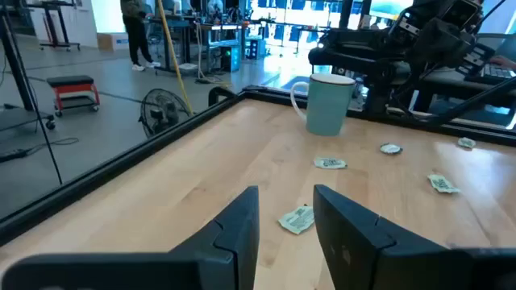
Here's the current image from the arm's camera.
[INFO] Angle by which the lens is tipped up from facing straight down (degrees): 64°
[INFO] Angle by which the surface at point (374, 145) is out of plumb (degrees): 90°
